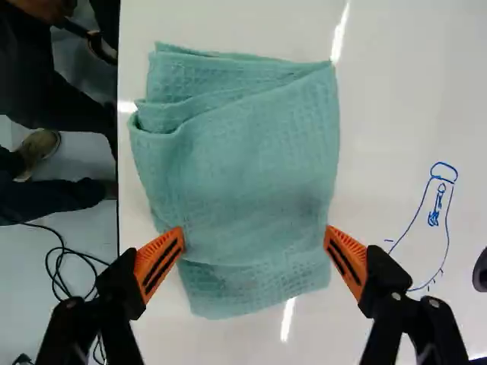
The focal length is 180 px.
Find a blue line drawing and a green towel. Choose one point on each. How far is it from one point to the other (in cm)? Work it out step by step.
Blue line drawing: at (437, 216), depth ≈ 22.0 cm
Green towel: at (236, 132), depth ≈ 15.0 cm
Difference in the image plane ≈ 25.4 cm
Depth difference = 22.0 − 15.0 = 7.0 cm
Straight-line distance = √(difference in the image plane² + depth difference²) = √(25.4² + 7.0²) = 26.3 cm
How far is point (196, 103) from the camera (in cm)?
14.8
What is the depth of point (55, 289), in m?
0.94
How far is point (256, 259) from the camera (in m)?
0.18
